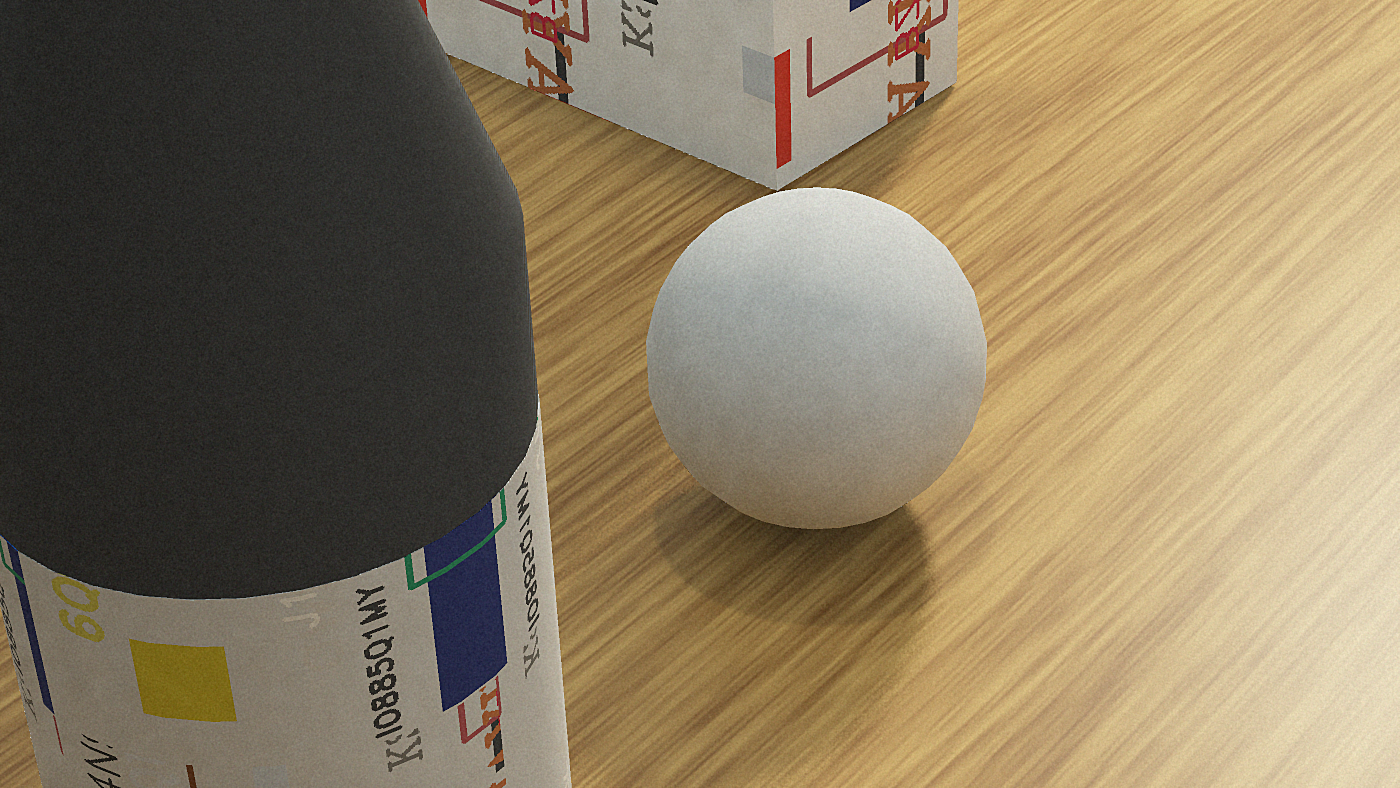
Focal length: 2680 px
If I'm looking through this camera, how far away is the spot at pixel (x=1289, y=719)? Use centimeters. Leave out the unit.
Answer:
41.2
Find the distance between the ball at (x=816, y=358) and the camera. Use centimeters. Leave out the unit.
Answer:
41.9
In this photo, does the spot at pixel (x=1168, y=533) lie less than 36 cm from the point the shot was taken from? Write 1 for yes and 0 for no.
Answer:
0
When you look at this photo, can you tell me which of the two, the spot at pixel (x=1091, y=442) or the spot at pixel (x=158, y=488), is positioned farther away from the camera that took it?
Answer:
spot at pixel (x=1091, y=442)
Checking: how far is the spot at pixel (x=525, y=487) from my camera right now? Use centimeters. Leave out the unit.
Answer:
28.0
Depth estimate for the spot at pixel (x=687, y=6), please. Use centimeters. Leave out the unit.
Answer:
54.2
